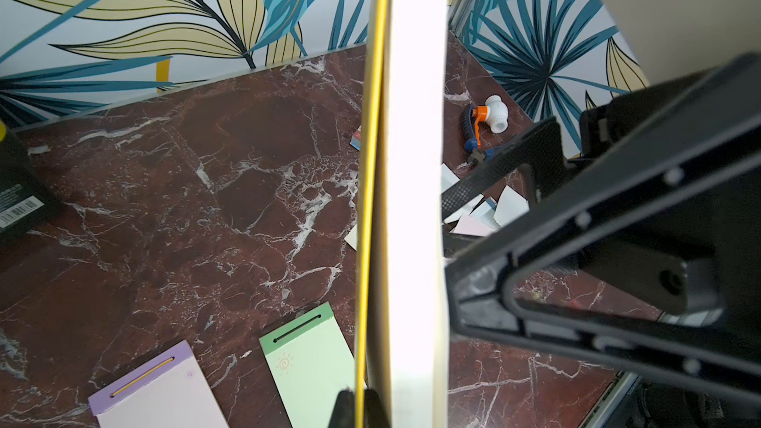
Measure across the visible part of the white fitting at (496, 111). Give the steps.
Actual size ≈ 7.5 cm
Edges: (496, 95), (496, 133)
Apparent size = 133 - 95 = 38 px
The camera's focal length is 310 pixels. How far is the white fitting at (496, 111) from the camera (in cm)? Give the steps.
Depth = focal length * actual size / apparent size = 310 * 7.5 / 38 = 61.2 cm
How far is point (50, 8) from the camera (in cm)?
36.9
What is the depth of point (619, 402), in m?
0.443
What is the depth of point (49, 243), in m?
0.370
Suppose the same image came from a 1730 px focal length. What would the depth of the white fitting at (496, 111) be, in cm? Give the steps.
Depth = focal length * actual size / apparent size = 1730 * 7.5 / 38 = 341.4 cm
